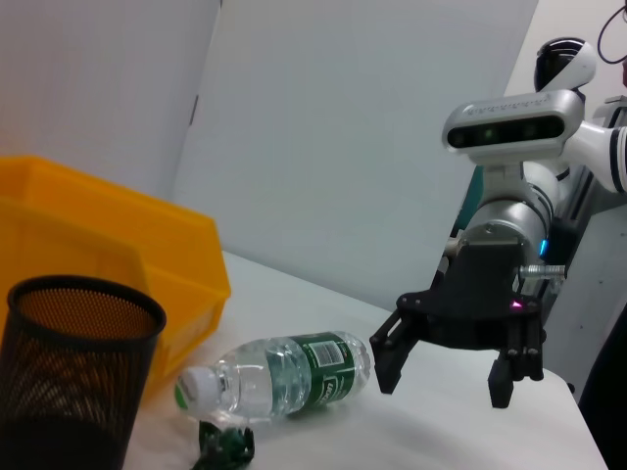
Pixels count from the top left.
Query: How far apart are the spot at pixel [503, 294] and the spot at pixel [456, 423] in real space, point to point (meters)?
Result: 0.178
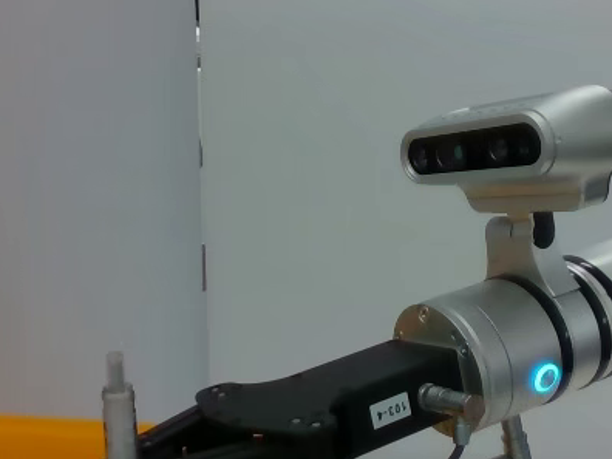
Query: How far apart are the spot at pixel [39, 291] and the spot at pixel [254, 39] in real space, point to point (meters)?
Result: 0.339
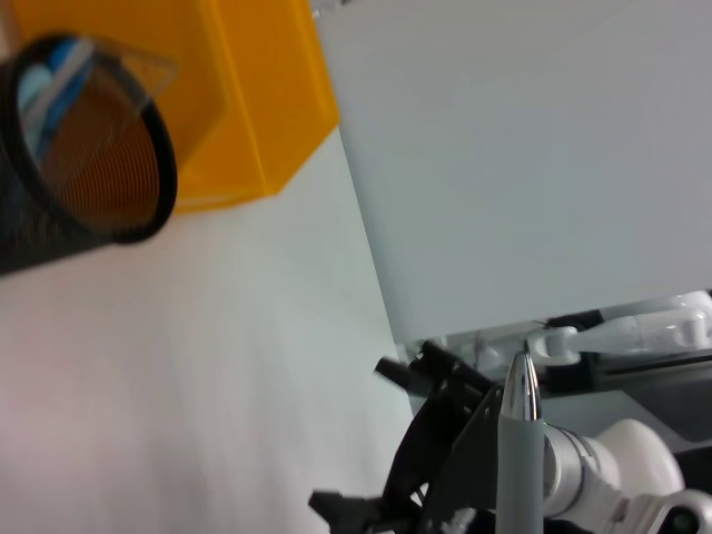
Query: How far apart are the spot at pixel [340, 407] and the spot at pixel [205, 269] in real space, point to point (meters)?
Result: 0.219
